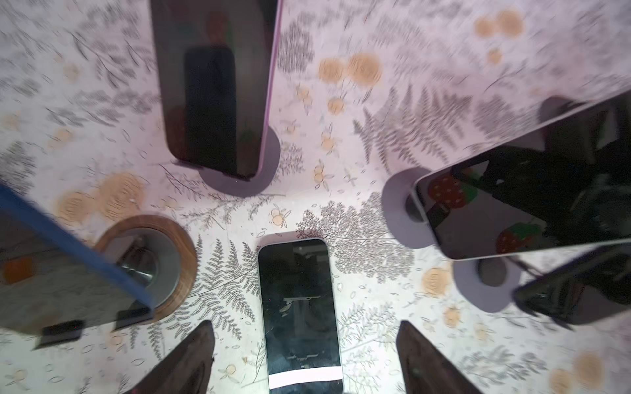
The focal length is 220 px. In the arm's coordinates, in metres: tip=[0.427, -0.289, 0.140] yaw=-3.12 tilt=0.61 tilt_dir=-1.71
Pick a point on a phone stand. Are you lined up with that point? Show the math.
Phone stand: pixel (242, 187)
Where the gripper would land if lowered straight down: (289, 281)
Offset right in the picture: about -0.050 m
Offset up in the picture: about 0.087 m
Picture right, in the arm's axes = (cos(yaw), sin(yaw)) = (cos(-3.12), sin(-3.12)) = (-1.000, -0.022)
Picture up, in the arm's axes = (-sin(yaw), cos(yaw)) = (0.022, -1.000)
Move = offset right * picture right + offset up * picture up = -0.050 * (-1.000, -0.022) + 0.087 * (0.022, -1.000) = (0.052, -0.086) m
Target = tip + move = (0.427, -0.289) + (0.052, -0.086) = (0.479, -0.375) m
Length of the move = sqrt(0.052^2 + (-0.086)^2) = 0.100 m
Lined up (within 0.02 m)? 0.100 >= 0.02, so no
